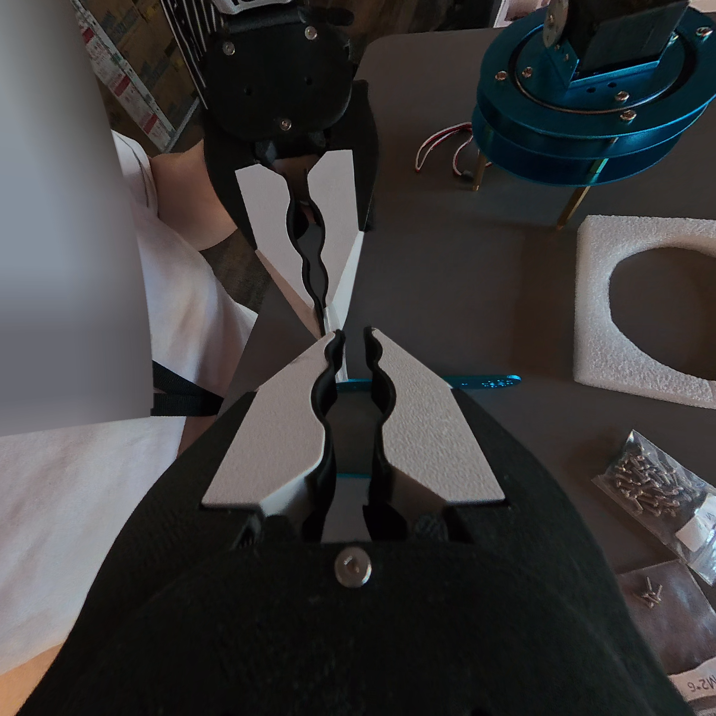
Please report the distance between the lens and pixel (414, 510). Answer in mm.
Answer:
69 mm
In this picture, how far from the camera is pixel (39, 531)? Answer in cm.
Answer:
15.9 cm
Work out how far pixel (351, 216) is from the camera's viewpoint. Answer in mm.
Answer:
160 mm
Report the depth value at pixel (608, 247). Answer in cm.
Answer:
19.5 cm
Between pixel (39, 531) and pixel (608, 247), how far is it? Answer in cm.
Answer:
37.1 cm
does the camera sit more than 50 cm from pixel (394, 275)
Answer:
no
